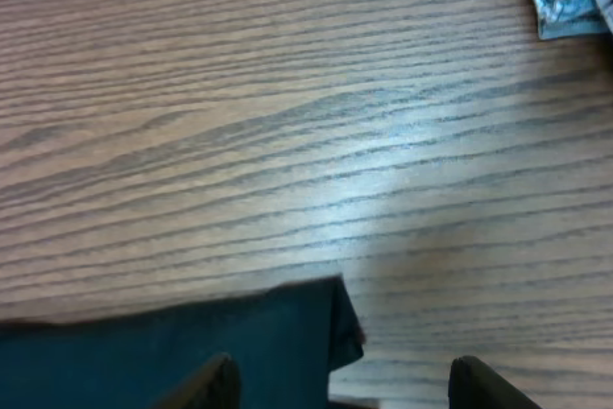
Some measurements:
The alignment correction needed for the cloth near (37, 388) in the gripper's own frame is 167 millimetres to the left and 107 millimetres down.
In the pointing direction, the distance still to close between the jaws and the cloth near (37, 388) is 98 millimetres.
